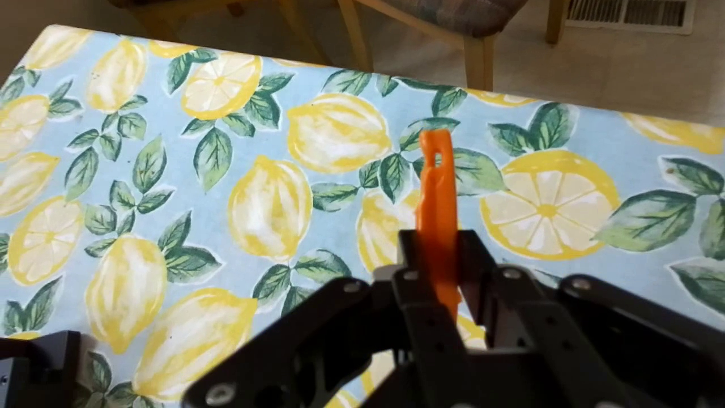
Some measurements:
Give me the direct distance from the spot at column 419, row 294 to the spatula at column 439, row 198. Roughly is fine.
58 millimetres
Can you tell how far the spatula at column 439, row 198 is from the camera? Roughly is fine.
165 millimetres
In this image, which is closer: the spot at column 462, row 38 or the spot at column 101, row 56?
The spot at column 101, row 56
